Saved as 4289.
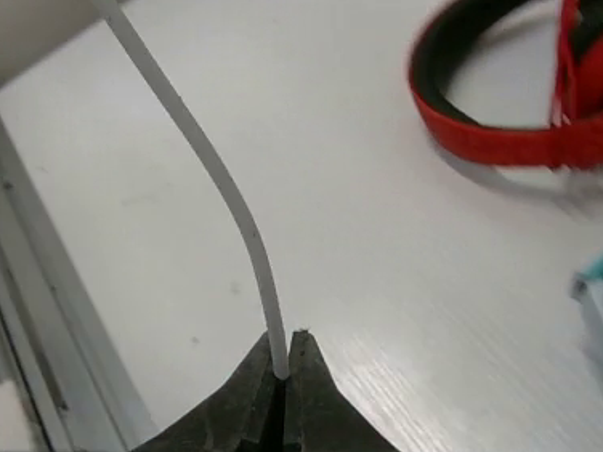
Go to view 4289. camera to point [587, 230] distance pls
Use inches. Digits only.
13.3
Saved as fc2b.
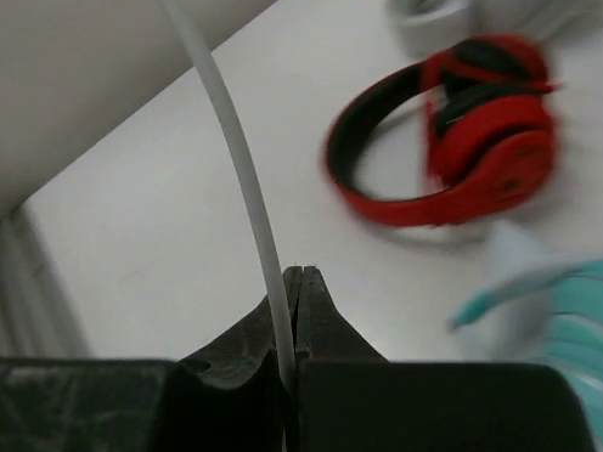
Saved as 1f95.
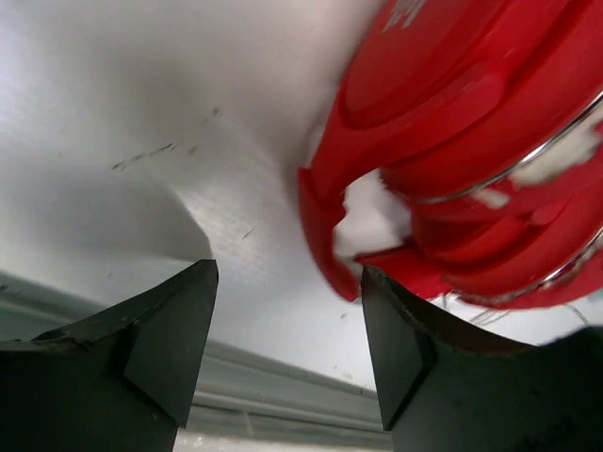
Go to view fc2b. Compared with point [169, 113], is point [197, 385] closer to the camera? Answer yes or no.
yes
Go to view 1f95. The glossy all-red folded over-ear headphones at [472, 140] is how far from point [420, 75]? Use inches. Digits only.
0.8
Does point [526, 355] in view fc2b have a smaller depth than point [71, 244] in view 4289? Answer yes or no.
yes
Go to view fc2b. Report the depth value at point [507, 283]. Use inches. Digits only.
9.9
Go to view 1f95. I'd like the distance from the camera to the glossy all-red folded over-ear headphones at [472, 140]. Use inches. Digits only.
3.3
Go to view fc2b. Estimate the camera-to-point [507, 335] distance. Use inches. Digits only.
11.5
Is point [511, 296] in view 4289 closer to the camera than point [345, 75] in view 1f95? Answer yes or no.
no
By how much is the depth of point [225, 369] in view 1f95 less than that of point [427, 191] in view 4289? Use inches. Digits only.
7.2
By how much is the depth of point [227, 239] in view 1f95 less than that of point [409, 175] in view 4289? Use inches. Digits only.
9.8
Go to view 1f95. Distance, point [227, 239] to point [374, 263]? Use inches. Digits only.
2.9
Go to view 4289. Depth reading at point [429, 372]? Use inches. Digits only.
12.5
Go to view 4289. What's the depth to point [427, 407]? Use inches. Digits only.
12.1
